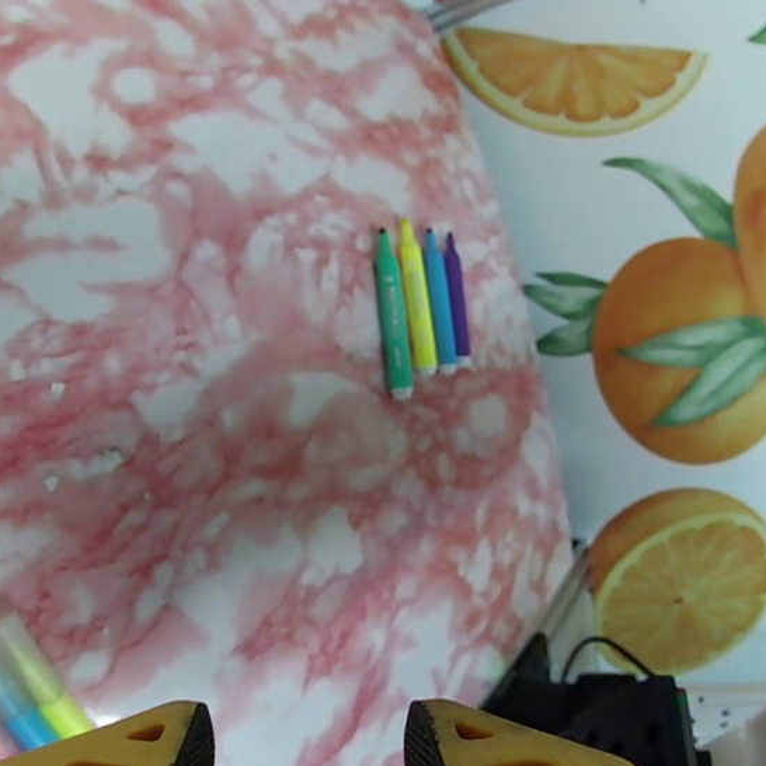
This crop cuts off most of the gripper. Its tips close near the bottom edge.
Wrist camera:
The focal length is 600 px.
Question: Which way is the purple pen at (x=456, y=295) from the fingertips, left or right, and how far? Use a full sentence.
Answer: The left/right displacement of the purple pen at (x=456, y=295) relative to the tool tip is 11.9 cm right.

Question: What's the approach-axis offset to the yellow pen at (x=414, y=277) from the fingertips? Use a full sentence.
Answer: Measured along the approach axis, the fingertips are short of the yellow pen at (x=414, y=277) by 37.0 cm.

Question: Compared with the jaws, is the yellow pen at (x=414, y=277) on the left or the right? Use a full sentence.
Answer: Compared with the jaws, the yellow pen at (x=414, y=277) is off to the right.

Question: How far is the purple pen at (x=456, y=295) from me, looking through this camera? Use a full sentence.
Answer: Judging by eye, the purple pen at (x=456, y=295) is 46.6 cm from the camera.

